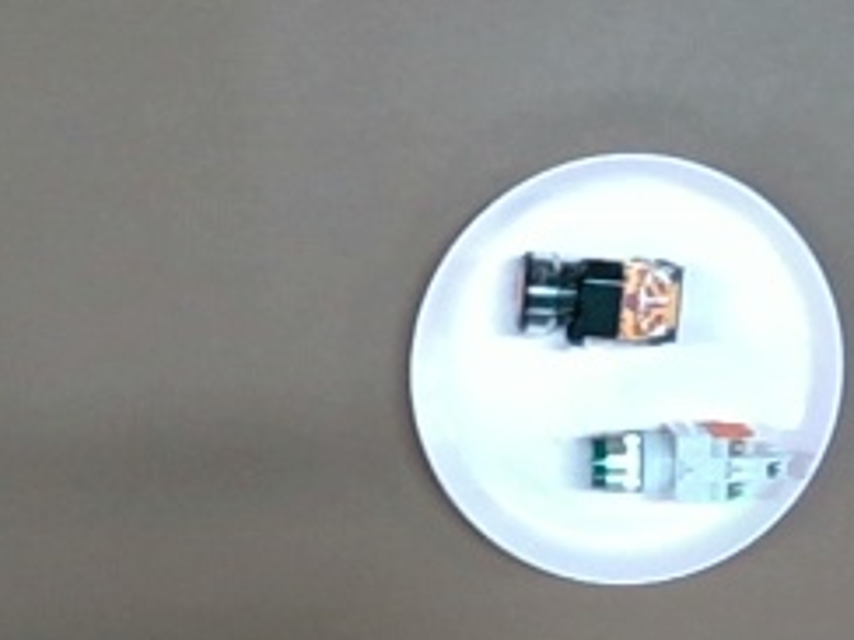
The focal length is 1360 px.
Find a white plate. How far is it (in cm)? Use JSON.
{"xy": [509, 400], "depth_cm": 59.4}
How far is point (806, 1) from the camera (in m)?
0.57
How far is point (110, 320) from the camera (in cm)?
58.8
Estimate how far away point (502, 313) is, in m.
0.59
